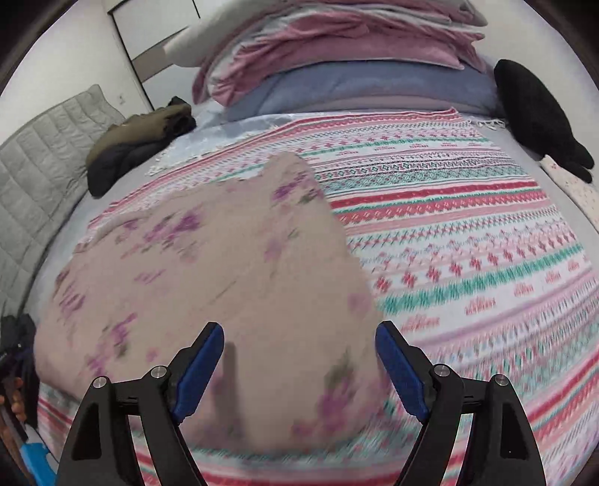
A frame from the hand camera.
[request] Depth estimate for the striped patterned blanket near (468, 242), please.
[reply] 222 mm
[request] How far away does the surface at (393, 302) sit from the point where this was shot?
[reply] 208 mm
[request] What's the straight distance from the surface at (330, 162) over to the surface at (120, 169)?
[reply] 874 mm
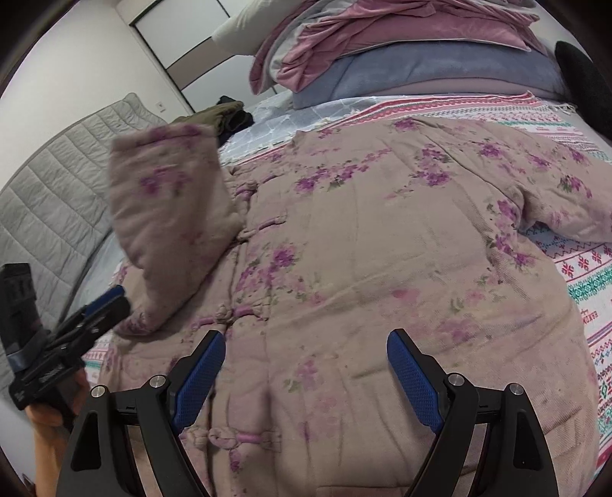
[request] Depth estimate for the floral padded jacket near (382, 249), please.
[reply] 170 mm
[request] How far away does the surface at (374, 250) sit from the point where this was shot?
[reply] 173 mm
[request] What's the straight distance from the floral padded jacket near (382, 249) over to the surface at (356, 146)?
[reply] 187 mm
